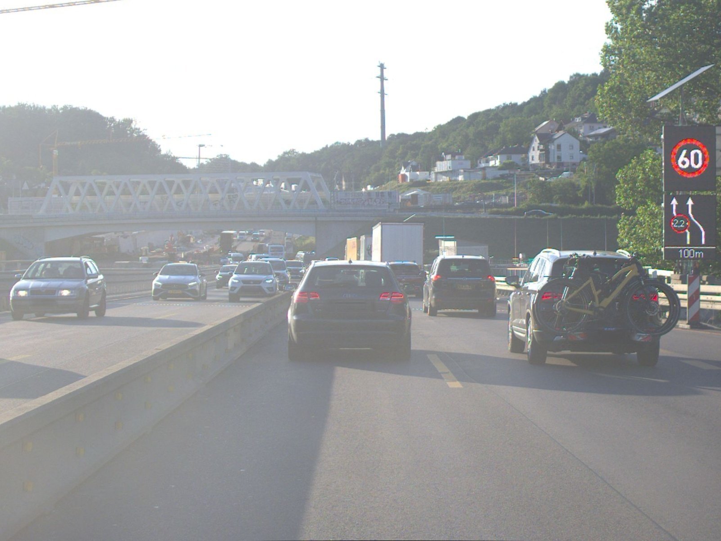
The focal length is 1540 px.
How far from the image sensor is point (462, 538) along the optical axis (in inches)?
322

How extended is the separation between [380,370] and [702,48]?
57263mm

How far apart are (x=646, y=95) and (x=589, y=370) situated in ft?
192

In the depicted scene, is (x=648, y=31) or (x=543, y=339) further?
(x=648, y=31)

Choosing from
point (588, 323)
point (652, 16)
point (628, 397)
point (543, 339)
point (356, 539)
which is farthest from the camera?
point (652, 16)

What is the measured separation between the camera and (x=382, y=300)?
66.4ft

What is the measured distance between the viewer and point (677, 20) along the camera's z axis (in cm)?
7209

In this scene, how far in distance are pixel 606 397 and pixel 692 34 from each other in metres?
59.2

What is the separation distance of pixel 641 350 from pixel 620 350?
1.45ft

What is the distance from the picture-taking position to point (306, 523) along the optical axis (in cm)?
871

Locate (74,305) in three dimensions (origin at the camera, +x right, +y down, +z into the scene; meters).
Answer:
(-6.61, 0.81, 35.71)

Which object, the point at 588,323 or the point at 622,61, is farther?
the point at 622,61

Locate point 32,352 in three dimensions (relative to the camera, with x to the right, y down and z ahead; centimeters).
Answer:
(-487, 121, 2296)

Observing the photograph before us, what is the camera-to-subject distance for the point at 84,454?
32.0 feet

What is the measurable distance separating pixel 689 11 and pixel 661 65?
4185 mm

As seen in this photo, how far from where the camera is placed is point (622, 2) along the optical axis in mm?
76658

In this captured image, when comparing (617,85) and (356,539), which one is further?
(617,85)

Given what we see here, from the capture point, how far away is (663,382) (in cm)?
1873

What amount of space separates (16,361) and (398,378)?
18.7 ft

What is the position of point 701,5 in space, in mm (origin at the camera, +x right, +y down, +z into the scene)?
(16817, -13008, 75956)

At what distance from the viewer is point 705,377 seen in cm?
1958

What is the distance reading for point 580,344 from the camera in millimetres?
19856

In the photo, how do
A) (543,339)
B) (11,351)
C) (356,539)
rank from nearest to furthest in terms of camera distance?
(356,539) → (543,339) → (11,351)
